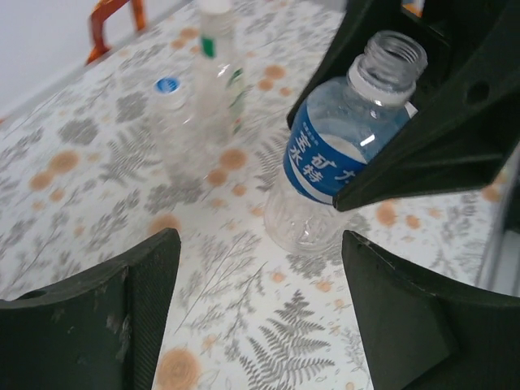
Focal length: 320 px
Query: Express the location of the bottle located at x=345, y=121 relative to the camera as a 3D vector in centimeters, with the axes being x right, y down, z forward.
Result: (4.5, -3.8, 16.1)
